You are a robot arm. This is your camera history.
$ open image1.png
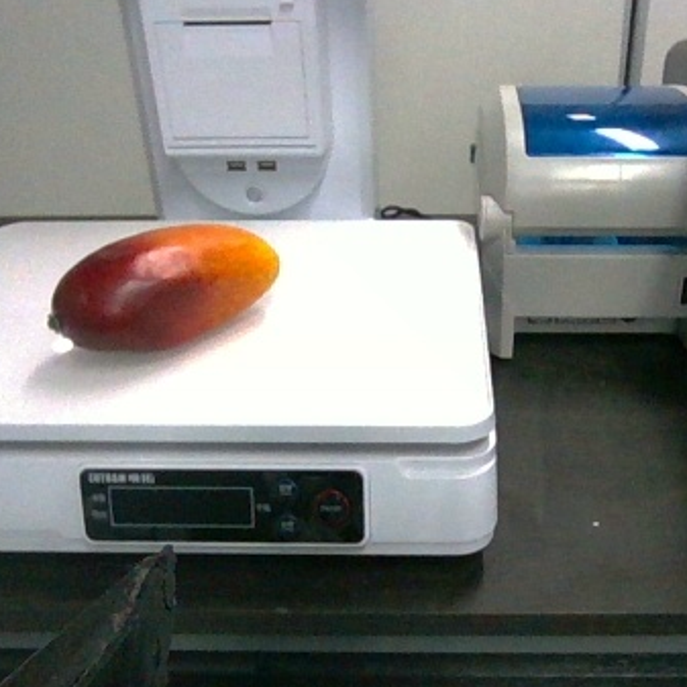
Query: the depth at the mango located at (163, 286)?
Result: 40 centimeters
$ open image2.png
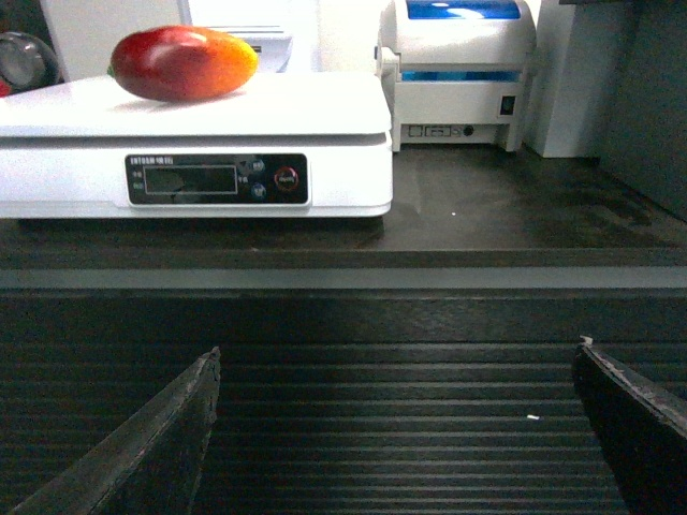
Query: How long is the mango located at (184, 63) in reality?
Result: 12 centimeters
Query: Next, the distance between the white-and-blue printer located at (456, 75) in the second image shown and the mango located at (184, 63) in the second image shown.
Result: 31 centimeters
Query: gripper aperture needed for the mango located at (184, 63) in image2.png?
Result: 6 centimeters
